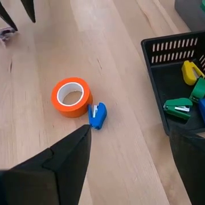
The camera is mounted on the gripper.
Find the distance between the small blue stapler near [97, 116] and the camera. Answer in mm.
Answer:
274 millimetres
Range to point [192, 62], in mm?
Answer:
289 millimetres
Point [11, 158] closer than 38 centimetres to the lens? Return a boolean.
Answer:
true
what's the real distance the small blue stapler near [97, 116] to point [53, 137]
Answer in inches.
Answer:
3.0 inches
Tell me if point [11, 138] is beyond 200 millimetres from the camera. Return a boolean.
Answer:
true
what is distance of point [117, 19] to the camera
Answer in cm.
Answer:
38.4 centimetres
